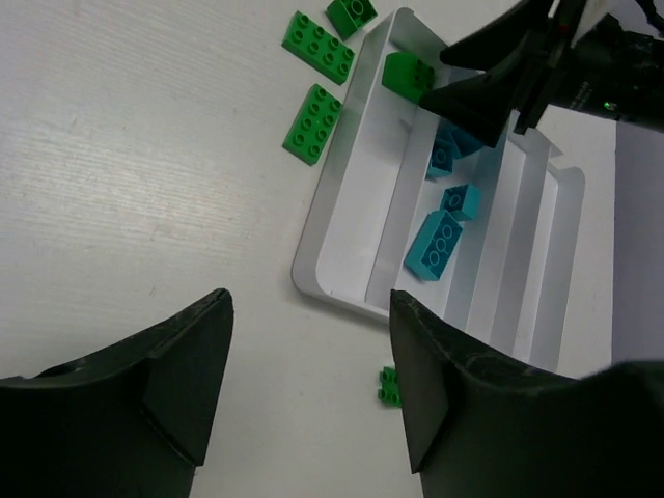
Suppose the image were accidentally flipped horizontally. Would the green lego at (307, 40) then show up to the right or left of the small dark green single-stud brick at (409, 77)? Right.
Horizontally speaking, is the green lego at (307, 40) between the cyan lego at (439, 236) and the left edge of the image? Yes.
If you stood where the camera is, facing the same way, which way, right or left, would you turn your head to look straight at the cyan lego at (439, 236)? Right.
